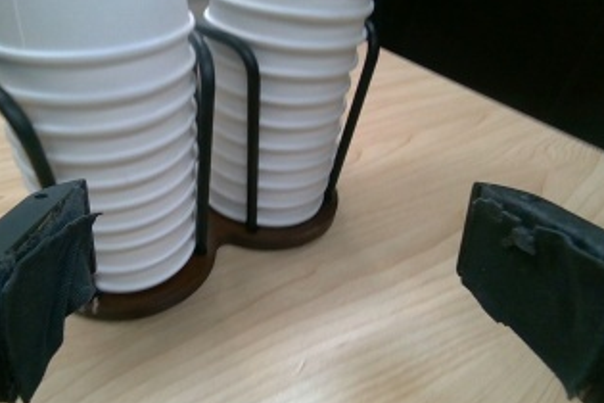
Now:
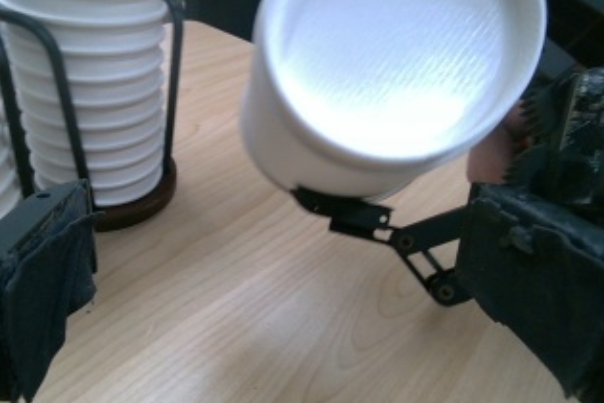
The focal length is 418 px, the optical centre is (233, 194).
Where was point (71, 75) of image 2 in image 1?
[264, 96]
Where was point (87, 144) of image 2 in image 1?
[262, 164]
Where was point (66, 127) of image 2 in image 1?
[246, 145]
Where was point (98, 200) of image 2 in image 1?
[258, 218]
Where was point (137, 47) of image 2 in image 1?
[329, 72]
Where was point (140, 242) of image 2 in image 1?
[295, 269]
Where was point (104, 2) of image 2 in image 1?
[310, 27]
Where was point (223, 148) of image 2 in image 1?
[387, 181]
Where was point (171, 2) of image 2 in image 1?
[369, 27]
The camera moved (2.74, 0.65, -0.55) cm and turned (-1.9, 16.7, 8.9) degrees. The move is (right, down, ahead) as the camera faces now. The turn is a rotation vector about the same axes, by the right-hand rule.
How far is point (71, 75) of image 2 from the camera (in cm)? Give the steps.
Same point in image 1: (264, 96)
Lens distortion: small
With the camera's turn undone = (264, 96) rotated by (1.9, -16.7, -8.9) degrees = (123, 84)
Shift in x = 123 − 71 = 52 px
Pixels from centre = 123 − 233 = -110 px
Depth = (focal length × move right − pixels from centre × move ahead) ÷ shift = (418 × 2.74 − (-110) × (-0.55)) ÷ 52 = (1145.32 − 60.5) ÷ 52 = 1084.82 ÷ 52 = 20.9 cm
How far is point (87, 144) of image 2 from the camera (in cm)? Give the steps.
Same point in image 1: (262, 164)
Lens distortion: small
With the camera's turn undone = (262, 164) rotated by (1.9, -16.7, -8.9) degrees = (133, 155)
Shift in x = 133 − 87 = 46 px
Pixels from centre = 133 − 233 = -100 px
Depth = (focal length × move right − pixels from centre × move ahead) ÷ shift = (418 × 2.74 − (-100) × (-0.55)) ÷ 46 = (1145.32 − 55) ÷ 46 = 1090.32 ÷ 46 = 23.7 cm
